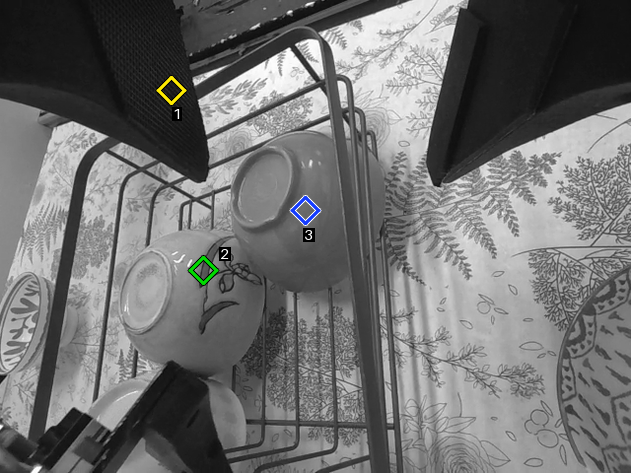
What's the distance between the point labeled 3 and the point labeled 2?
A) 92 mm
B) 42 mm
A)
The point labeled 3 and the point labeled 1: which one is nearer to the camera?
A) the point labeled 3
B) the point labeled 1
B)
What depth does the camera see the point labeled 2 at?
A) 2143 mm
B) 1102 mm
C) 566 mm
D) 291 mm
D)
